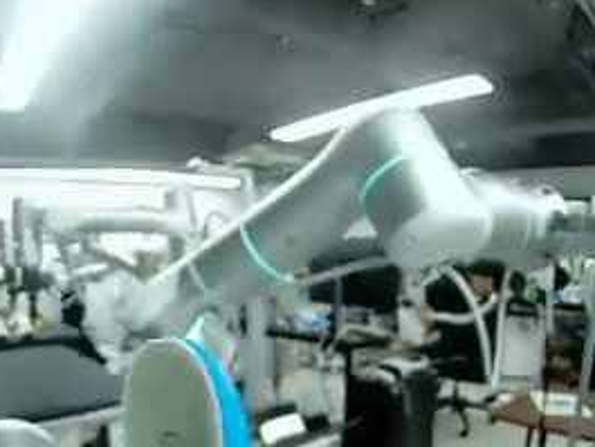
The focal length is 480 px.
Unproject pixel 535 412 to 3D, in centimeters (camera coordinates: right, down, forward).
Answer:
(67.3, 47.0, 111.2)

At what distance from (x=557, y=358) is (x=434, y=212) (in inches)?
158.36

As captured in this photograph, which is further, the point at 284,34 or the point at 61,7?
the point at 284,34

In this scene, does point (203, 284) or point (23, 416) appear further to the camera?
point (23, 416)

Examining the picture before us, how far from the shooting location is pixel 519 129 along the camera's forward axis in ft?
16.119

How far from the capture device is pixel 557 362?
365.3cm

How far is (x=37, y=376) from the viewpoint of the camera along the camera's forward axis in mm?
1493

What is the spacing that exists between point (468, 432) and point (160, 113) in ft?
13.773

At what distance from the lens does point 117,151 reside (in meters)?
4.735

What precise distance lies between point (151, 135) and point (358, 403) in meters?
3.856

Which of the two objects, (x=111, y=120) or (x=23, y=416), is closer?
(x=23, y=416)

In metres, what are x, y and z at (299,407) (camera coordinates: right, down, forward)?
(0.028, 0.943, 2.327)

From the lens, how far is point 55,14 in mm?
1835

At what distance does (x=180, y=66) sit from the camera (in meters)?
3.891

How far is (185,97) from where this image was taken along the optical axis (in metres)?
4.537

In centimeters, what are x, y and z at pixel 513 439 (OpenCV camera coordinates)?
(145.7, 129.5, 263.1)

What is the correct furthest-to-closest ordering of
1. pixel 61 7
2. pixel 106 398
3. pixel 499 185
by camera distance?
pixel 61 7, pixel 106 398, pixel 499 185

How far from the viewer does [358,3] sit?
3.202m

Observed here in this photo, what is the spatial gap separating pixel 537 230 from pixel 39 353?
2.122 m

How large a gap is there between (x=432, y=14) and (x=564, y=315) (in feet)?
8.843

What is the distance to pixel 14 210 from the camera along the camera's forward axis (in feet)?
4.200

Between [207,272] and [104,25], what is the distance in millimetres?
3088

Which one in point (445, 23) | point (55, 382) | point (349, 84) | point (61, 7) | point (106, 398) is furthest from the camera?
point (349, 84)
